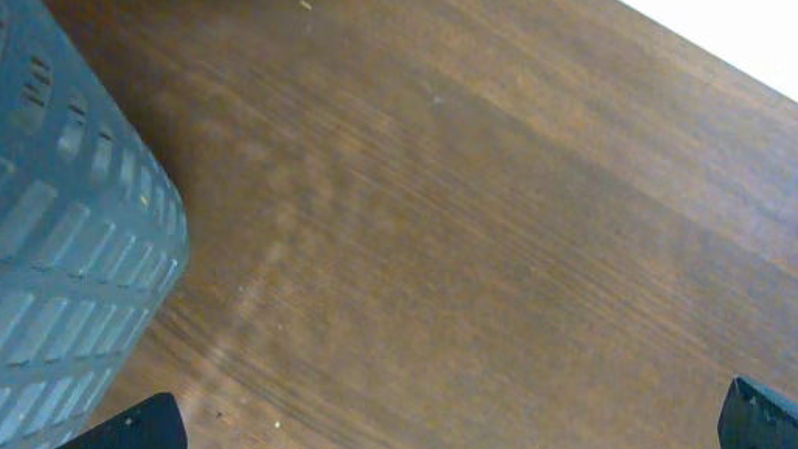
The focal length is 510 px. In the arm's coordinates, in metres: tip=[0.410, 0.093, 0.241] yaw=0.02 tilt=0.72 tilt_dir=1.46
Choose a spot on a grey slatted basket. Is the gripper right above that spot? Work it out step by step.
Grey slatted basket: pixel (64, 224)
Spot straight below the gripper: (394, 385)
Offset right in the picture ≈ -0.126 m
Offset up in the picture ≈ 0.059 m
Picture right, in the arm's axes = (cos(yaw), sin(yaw)) = (cos(0.02), sin(0.02)) = (1.000, 0.020)
Picture up, in the arm's axes = (-sin(yaw), cos(yaw)) = (-0.020, 1.000)
Move = offset right * picture right + offset up * picture up = -0.126 * (1.000, 0.020) + 0.059 * (-0.020, 1.000) = (-0.127, 0.056) m
Target = tip + move = (0.410, 0.093) + (-0.127, 0.056) = (0.283, 0.149) m
Distance to move = sqrt((-0.127)^2 + 0.056^2) = 0.139 m
Lined up (within 0.02 m)? 0.139 >= 0.02, so no
